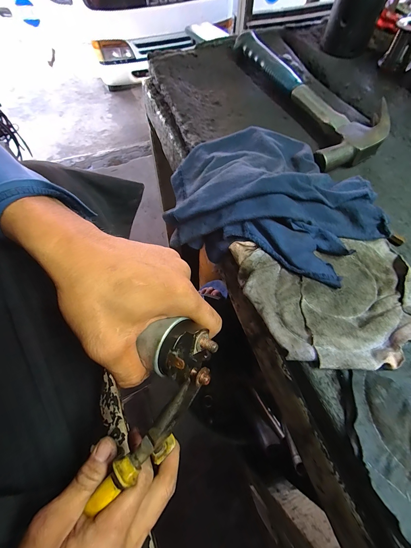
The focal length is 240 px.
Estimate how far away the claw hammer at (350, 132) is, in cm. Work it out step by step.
Edge pixels: (249, 29), (347, 166)
Actual size parallel to the image plane ≈ 26.0 cm
Apparent size = √((347 - 249)² + (166 - 29)²) = 168 px
Distance from the camera = focal length · actual size / apparent size = 240 · 26.0 / 168 = 37.1 cm
